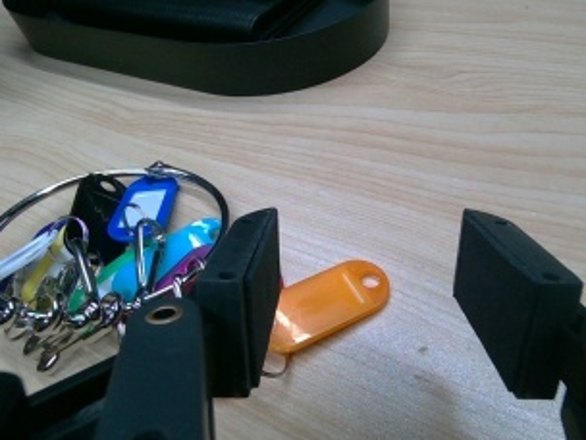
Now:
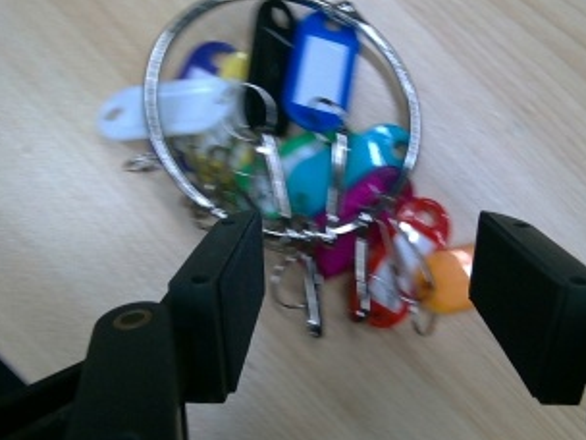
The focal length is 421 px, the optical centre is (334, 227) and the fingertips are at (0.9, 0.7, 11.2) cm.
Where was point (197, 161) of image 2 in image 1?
[24, 295]
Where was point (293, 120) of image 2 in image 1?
[115, 241]
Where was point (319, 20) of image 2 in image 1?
[144, 182]
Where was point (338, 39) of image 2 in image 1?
[161, 187]
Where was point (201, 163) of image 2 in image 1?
[28, 295]
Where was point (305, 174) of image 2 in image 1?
[126, 274]
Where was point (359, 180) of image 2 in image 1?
[179, 262]
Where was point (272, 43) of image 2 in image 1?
[98, 197]
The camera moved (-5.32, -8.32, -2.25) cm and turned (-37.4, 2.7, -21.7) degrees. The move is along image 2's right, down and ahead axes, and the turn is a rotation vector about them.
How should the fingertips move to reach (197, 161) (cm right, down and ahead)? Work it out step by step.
Same point in image 1: (24, 295)
Lens distortion: small
With the camera's turn undone = (24, 295) rotated by (37.4, -2.7, 21.7) degrees = (-30, -169)
Parallax in y = -169 - 161 = -330 px
Pixels from centre = -169 - 227 = -396 px
Depth = (focal length * move down - pixels from centre * move ahead) / parallax = (421 * (-8.32) - (-396) * (-2.25)) / (-330) = (-3502.72 - 891) / (-330) = -4393.72 / (-330) = 13.3 cm
Right of the camera = (x - centre x) * depth / focal length = (197 - 334) * 13.3 / 421 = -4.3 cm
Down from the camera = (y - centre y) * depth / focal length = (161 - 227) * 13.3 / 421 = -2.1 cm
From the fingertips = (right, down, depth) - fingertips = (-4.3, -2.1, 13.3) - (0.9, 0.7, 11.2) = (-5.2, -2.8, 2.1) cm
Would the fingertips close on that exact spot? no
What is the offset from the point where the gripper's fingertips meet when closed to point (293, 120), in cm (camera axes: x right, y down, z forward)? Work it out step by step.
Same point in image 1: (115, 241)
Lens distortion: small
With the camera's turn undone = (115, 241) rotated by (37.4, -2.7, 21.7) degrees = (92, -203)
Parallax in y = -203 - 120 = -323 px
Pixels from centre = -203 - 227 = -430 px
Depth = (focal length * move down - pixels from centre * move ahead) / parallax = (421 * (-8.32) - (-430) * (-2.25)) / (-323) = (-3502.72 - 967.5) / (-323) = -4470.22 / (-323) = 13.8 cm
Right of the camera = (x - centre x) * depth / focal length = (293 - 334) * 13.8 / 421 = -1.3 cm
Down from the camera = (y - centre y) * depth / focal length = (120 - 227) * 13.8 / 421 = -3.5 cm
From the fingertips = (right, down, depth) - fingertips = (-1.3, -3.5, 13.8) - (0.9, 0.7, 11.2) = (-2.2, -4.2, 2.6) cm
Would the fingertips close on that exact spot? no
